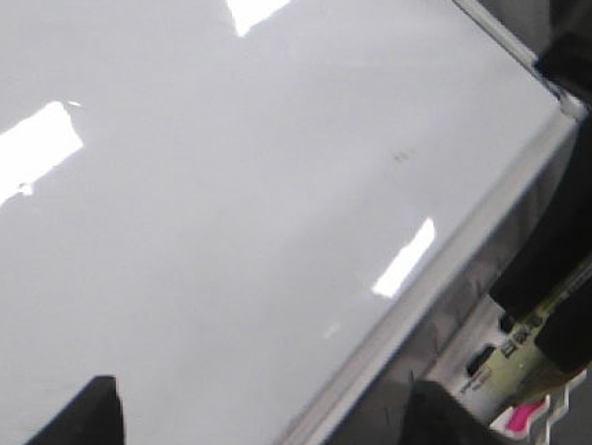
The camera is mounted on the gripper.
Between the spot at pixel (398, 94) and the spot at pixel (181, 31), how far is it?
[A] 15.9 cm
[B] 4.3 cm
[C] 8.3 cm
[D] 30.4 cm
[A] 15.9 cm
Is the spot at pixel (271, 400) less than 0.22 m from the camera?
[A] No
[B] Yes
[A] No
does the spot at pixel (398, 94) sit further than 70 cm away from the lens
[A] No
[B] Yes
[A] No
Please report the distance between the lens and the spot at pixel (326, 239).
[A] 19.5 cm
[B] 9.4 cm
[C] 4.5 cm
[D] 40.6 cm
[D] 40.6 cm
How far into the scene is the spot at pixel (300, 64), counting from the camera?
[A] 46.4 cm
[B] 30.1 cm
[A] 46.4 cm
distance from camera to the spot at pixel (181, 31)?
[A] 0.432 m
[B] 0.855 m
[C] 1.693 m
[A] 0.432 m
